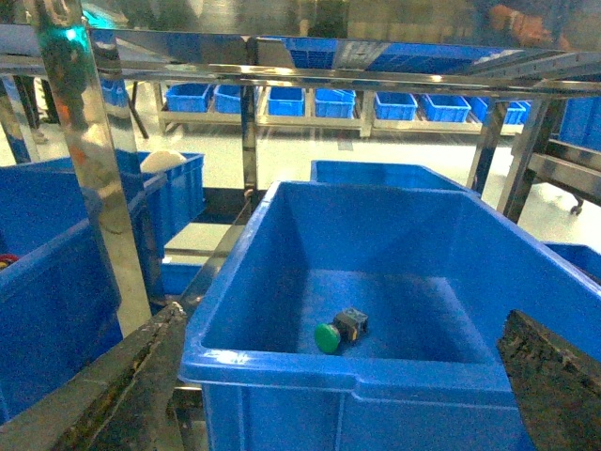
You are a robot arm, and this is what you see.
The green button at <336, 333> — depth?
A: 484 millimeters B: 189 millimeters C: 303 millimeters
A
Depth of point <307, 305> from the viewer?
A: 1259 millimeters B: 603 millimeters
B
Estimate, in the real 3D scene, the distance from point <283, 205> to point <307, 305>.
A: 43 millimeters B: 369 millimeters C: 88 millimeters D: 180 millimeters
D
